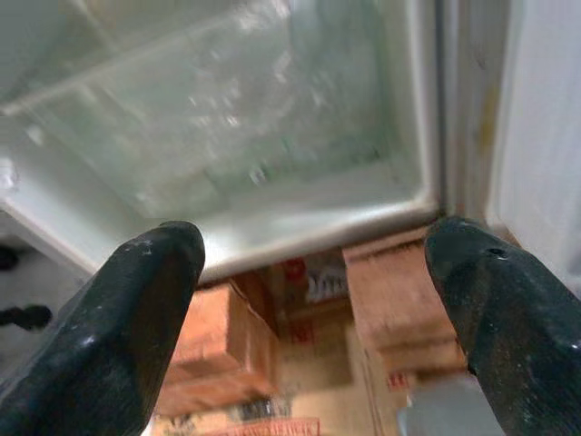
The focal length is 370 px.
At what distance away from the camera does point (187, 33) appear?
34.4 centimetres

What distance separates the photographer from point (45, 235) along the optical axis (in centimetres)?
39.9

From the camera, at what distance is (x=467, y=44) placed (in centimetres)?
23.5

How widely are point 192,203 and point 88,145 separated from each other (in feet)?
0.474

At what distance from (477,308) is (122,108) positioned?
0.415 metres

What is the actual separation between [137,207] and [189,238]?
458 millimetres

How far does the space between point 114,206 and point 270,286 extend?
0.320m

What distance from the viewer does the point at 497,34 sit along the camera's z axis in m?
0.219

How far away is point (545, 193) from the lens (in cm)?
23.4

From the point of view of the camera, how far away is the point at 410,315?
39.1 cm

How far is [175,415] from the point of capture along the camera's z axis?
1.976 ft

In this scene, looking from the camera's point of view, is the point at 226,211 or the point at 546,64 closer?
the point at 546,64

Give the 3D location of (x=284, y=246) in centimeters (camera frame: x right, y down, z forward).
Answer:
(-1.0, 3.4, 45.2)

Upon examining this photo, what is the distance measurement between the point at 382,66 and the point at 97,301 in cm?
38.0

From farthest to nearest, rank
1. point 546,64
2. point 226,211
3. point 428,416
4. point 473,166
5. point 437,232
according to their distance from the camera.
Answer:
point 226,211
point 473,166
point 428,416
point 546,64
point 437,232

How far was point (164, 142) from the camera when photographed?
436 mm

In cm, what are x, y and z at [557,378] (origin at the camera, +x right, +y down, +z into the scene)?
(4.0, 2.4, 5.5)

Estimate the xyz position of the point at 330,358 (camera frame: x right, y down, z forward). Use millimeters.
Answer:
(61, 224, 590)

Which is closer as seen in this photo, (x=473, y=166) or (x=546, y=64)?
(x=546, y=64)

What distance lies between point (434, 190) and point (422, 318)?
13.5cm

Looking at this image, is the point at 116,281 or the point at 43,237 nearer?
the point at 116,281

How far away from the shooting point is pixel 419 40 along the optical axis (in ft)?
0.861

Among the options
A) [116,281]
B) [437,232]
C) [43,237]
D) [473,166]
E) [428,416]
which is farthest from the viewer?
[43,237]
